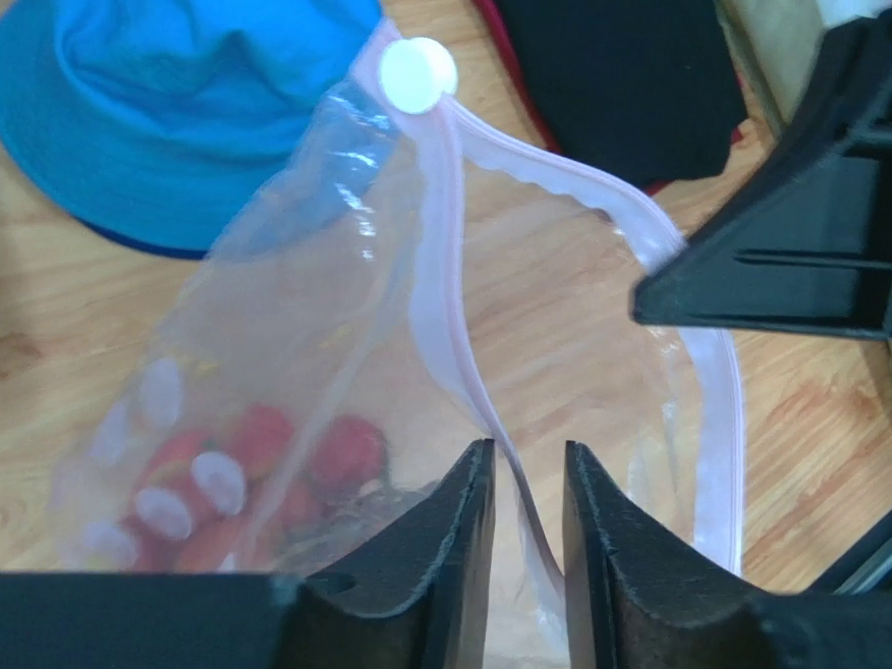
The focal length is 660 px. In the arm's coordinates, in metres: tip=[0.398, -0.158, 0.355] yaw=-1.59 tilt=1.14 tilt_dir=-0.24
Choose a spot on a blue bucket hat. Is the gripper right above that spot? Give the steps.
Blue bucket hat: at (154, 95)
Going straight down, the gripper lands at: (321, 493)
Error right in the image ~ -0.118 m
Error up in the image ~ 0.210 m
Image right, in the arm's axes = (cos(yaw), sin(yaw)) = (cos(-1.59), sin(-1.59)) = (-0.019, -1.000)
Image up, in the arm's axes = (-sin(yaw), cos(yaw)) = (1.000, -0.019)
Move = error right * image right + error up * image up = -0.118 * (-0.019, -1.000) + 0.210 * (1.000, -0.019) = (0.212, 0.114) m
Goal = tip + move = (0.398, -0.158) + (0.212, 0.114) = (0.610, -0.044) m
Distance to move = sqrt(0.212**2 + 0.114**2) = 0.241 m
Lined up (within 0.02 m)? 0.241 >= 0.02, so no
